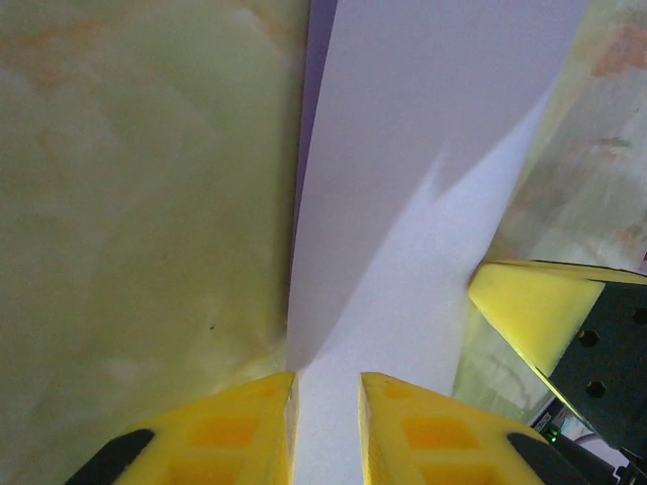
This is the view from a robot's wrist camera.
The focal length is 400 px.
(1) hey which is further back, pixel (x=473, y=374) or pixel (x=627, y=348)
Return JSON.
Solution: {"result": "pixel (x=473, y=374)"}
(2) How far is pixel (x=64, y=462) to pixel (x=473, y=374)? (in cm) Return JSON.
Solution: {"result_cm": 18.6}
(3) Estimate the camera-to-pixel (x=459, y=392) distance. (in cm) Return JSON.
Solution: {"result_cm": 20.0}
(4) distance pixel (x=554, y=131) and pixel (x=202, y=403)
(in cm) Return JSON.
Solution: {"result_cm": 16.5}
